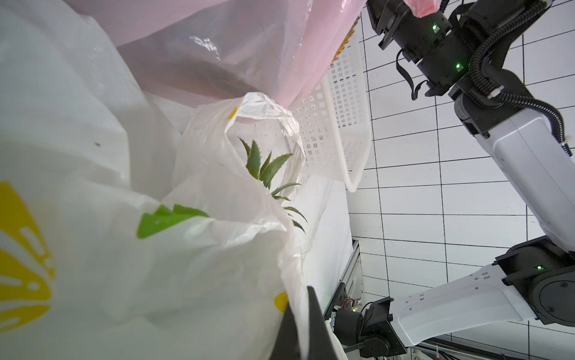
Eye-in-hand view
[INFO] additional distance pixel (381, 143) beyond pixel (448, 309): 11.7 inches.
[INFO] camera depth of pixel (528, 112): 9.5 inches.
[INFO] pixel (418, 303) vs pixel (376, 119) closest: Pixel (418, 303).
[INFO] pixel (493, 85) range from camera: 9.7 inches.
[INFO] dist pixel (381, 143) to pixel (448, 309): 16.5 inches.
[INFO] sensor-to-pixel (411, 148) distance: 22.7 inches.
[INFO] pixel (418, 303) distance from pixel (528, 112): 12.1 inches.
